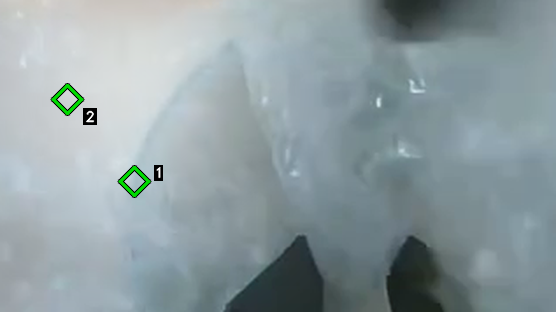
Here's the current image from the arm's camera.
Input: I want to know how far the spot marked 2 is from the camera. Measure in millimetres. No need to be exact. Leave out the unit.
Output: 204
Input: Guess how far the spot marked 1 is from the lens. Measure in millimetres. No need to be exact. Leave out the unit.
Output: 193
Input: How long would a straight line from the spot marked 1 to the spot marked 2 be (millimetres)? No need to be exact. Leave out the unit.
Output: 40
